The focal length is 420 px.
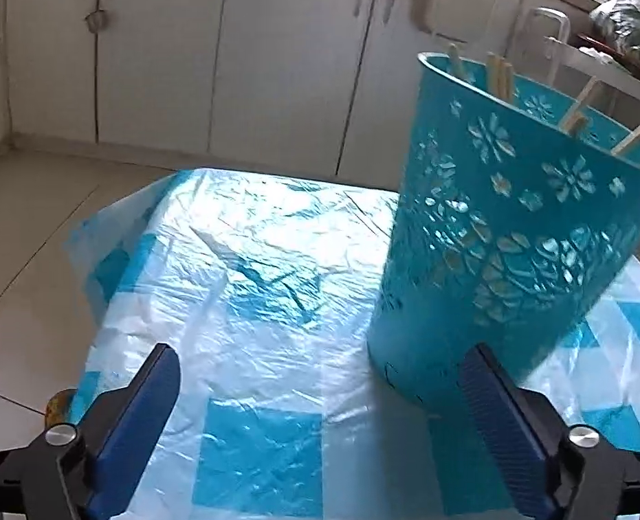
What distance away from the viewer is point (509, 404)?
0.086 metres

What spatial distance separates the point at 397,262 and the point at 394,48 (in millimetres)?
943

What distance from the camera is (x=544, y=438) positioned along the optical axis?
7.3cm

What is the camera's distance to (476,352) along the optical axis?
107 millimetres

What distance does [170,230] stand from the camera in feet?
0.920

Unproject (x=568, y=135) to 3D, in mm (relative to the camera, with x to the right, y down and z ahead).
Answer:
(78, -38, 111)

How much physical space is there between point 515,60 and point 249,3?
0.699m

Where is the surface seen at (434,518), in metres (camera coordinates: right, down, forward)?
(0.052, 0.119, 0.163)

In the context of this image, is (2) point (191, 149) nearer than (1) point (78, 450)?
No

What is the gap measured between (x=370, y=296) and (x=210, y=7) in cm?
96.4

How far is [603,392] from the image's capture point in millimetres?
237

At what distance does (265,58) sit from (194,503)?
41.30 inches

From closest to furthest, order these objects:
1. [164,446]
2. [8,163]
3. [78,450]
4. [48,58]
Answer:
[78,450], [164,446], [48,58], [8,163]

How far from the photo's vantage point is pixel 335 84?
1030 millimetres

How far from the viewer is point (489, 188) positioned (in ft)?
0.452

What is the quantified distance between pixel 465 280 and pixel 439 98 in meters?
0.072

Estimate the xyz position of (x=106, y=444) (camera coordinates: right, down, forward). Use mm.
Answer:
(-42, 37, 71)

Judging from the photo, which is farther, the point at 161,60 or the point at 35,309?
the point at 161,60

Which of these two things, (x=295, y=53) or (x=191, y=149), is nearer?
(x=295, y=53)

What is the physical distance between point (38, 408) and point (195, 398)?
0.584m

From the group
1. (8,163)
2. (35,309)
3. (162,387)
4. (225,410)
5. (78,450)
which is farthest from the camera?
(8,163)

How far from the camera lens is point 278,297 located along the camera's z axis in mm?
260

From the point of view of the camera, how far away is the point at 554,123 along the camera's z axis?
207 millimetres
